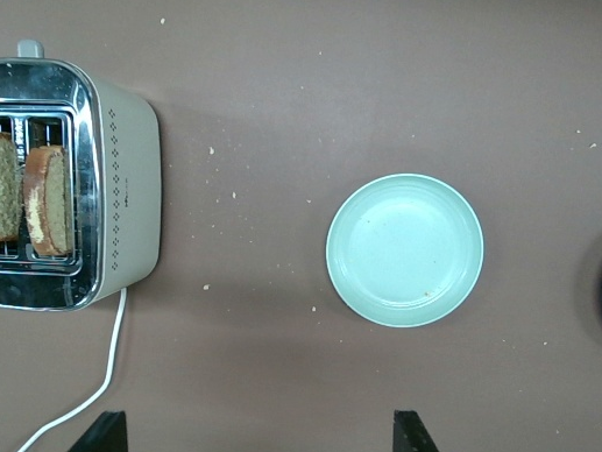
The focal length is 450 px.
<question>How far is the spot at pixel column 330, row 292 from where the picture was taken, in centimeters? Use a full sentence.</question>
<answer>In this image, the depth of the spot at pixel column 330, row 292 is roughly 60.7 centimeters.</answer>
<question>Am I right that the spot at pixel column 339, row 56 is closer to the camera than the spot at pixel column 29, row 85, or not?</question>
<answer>No.</answer>
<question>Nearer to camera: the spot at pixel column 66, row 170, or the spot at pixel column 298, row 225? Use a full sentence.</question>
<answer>Between the spot at pixel column 66, row 170 and the spot at pixel column 298, row 225, the one more in the foreground is the spot at pixel column 66, row 170.</answer>
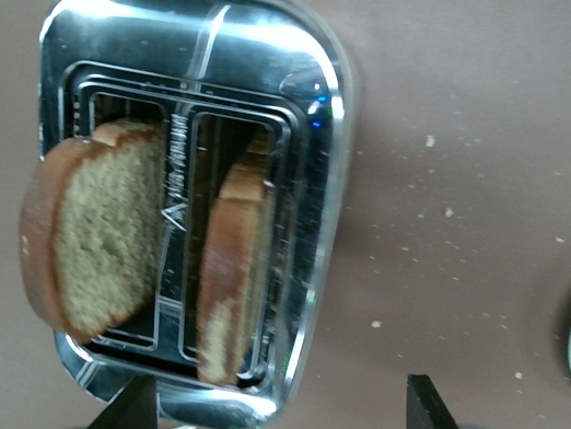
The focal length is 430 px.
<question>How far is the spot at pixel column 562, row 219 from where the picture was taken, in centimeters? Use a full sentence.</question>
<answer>In this image, the depth of the spot at pixel column 562, row 219 is roughly 35.0 centimeters.</answer>
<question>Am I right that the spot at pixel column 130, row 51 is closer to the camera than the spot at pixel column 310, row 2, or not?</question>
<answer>Yes.</answer>
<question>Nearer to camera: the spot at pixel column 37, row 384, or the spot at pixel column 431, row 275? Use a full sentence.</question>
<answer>Between the spot at pixel column 37, row 384 and the spot at pixel column 431, row 275, the one more in the foreground is the spot at pixel column 431, row 275.</answer>
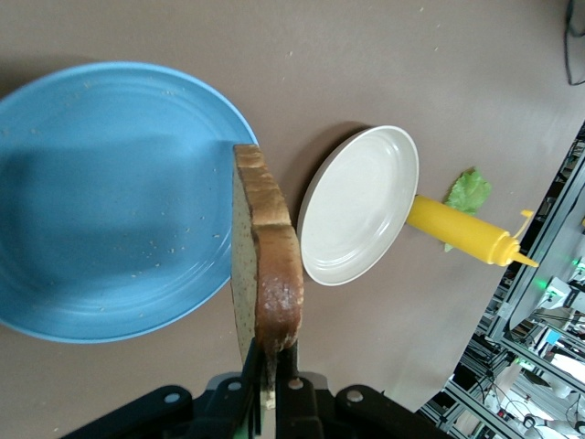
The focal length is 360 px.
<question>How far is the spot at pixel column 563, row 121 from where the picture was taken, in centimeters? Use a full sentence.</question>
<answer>In this image, the depth of the spot at pixel column 563, row 121 is roughly 89.0 centimeters.</answer>
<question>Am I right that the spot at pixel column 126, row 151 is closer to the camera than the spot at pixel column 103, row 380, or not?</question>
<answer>Yes.</answer>
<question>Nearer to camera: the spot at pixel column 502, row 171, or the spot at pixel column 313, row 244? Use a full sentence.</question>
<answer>Between the spot at pixel column 502, row 171 and the spot at pixel column 313, row 244, the one more in the foreground is the spot at pixel column 313, row 244.</answer>
